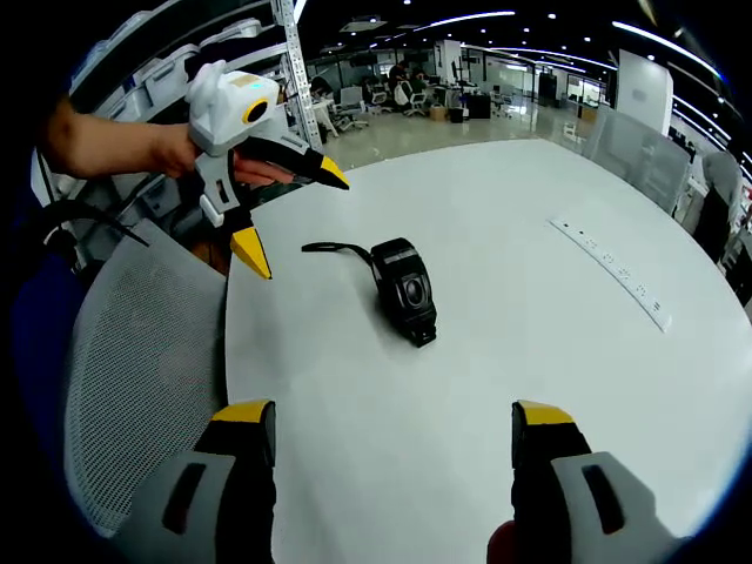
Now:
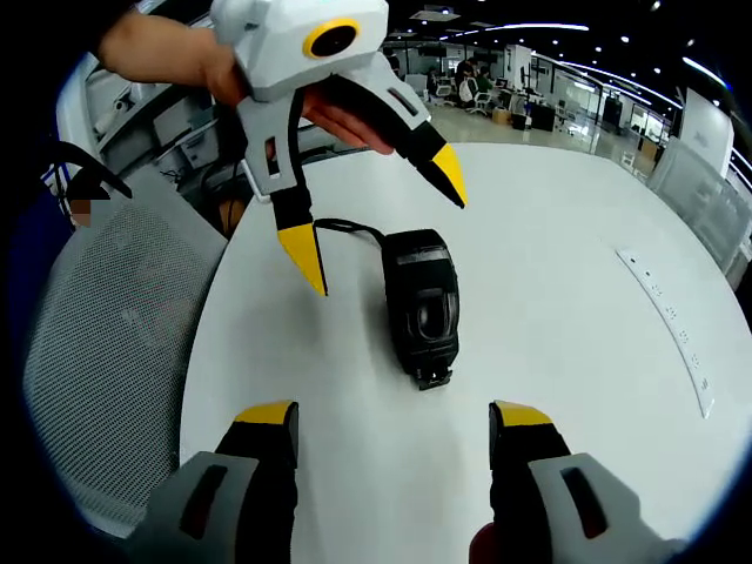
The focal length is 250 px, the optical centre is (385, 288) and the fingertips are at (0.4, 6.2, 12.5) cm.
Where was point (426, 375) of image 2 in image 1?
[420, 335]
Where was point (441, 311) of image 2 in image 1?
[419, 287]
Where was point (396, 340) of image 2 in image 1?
[390, 317]
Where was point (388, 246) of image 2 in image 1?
[375, 253]
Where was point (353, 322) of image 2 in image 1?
[356, 312]
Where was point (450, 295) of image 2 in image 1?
[423, 276]
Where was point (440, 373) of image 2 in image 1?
[428, 331]
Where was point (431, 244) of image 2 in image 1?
[405, 247]
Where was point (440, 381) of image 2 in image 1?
[430, 337]
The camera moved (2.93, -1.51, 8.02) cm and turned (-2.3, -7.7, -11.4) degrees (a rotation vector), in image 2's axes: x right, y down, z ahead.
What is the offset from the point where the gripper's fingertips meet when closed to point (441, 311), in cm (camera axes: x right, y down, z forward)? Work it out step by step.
Same point in image 1: (419, 287)
Lens distortion: small
Without the rotation = (419, 287) rotated by (2.3, 7.7, 11.4) degrees = (454, 287)
Parallax in y = 287 - 311 = -24 px
Pixels from centre = 287 - 288 = -1 px
Depth = (focal length * move down - pixels from centre * move ahead) / parallax = (250 * (-1.51) - (-1) * 8.02) / (-24) = (-377.5 - (-8.02)) / (-24) = -369.48 / (-24) = 15.4 cm
Right of the camera = (x - centre x) * depth / focal length = (441 - 385) * 15.4 / 250 = 3.4 cm
Down from the camera = (y - centre y) * depth / focal length = (311 - 288) * 15.4 / 250 = 1.4 cm
From the fingertips = (right, down, depth) - fingertips = (3.4, 1.4, 15.4) - (0.4, 6.2, 12.5) = (3.0, -4.8, 2.9) cm
Between the fingers? no
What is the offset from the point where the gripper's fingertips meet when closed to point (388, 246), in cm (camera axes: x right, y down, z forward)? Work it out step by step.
Same point in image 1: (375, 253)
Lens distortion: small
Without the rotation = (375, 253) rotated by (2.3, 7.7, 11.4) degrees = (417, 245)
Parallax in x = 417 - 388 = 29 px
Pixels from centre = 417 - 385 = 32 px
Depth = (focal length * move right - pixels from centre * move ahead) / parallax = (250 * 2.93 - 32 * 8.02) / 29 = (732.5 - 256.64) / 29 = 475.86 / 29 = 16.4 cm
Right of the camera = (x - centre x) * depth / focal length = (388 - 385) * 16.4 / 250 = 0.2 cm
Down from the camera = (y - centre y) * depth / focal length = (246 - 288) * 16.4 / 250 = -2.8 cm
From the fingertips = (right, down, depth) - fingertips = (0.2, -2.8, 16.4) - (0.4, 6.2, 12.5) = (-0.2, -9.0, 3.9) cm
Between the fingers? no
